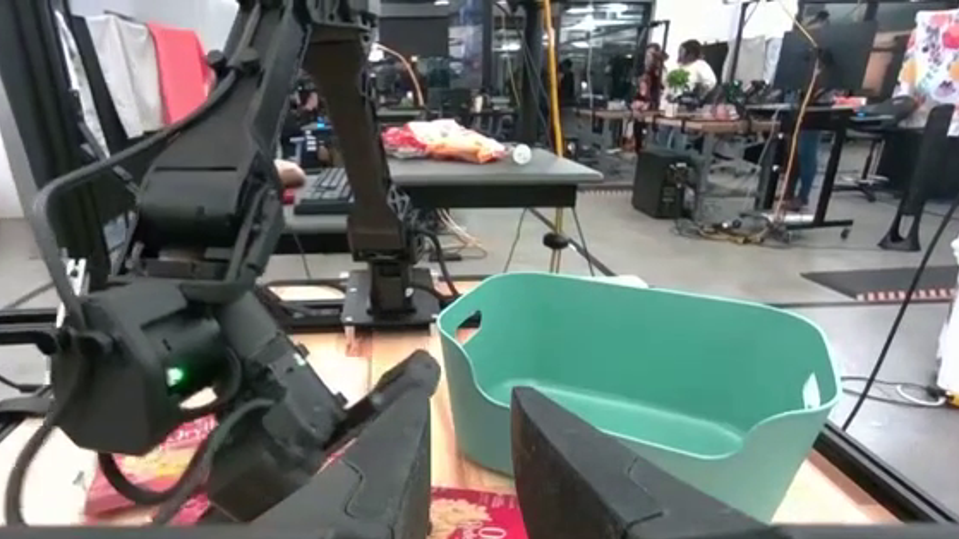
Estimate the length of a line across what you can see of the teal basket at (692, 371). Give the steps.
Real span ≈ 24.8 cm
Opposite edges: (443, 353), (823, 424)
Apparent span = √((823 − 443)² + (424 − 353)²) = 387 px
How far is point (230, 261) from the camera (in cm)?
30.3
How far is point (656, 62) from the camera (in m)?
4.494
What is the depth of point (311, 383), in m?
0.343
